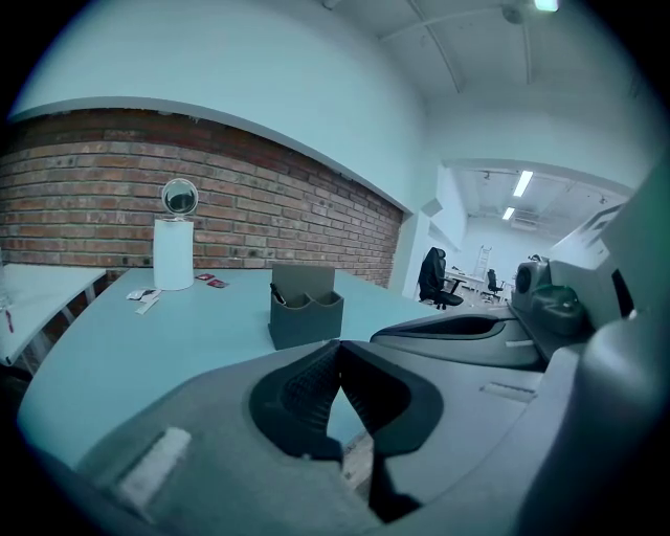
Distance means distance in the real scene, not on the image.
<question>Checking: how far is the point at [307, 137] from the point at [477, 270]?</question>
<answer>That's roughly 591.7 cm.</answer>
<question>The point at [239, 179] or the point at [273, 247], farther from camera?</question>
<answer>the point at [273, 247]</answer>
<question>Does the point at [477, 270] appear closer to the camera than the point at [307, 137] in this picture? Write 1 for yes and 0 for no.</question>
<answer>0</answer>
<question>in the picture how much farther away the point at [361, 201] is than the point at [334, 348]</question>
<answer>Around 107.9 cm deeper.</answer>
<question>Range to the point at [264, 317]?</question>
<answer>Maybe 37.5 cm.</answer>
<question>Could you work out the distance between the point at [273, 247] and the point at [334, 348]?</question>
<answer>It comes to 80.0 cm.</answer>
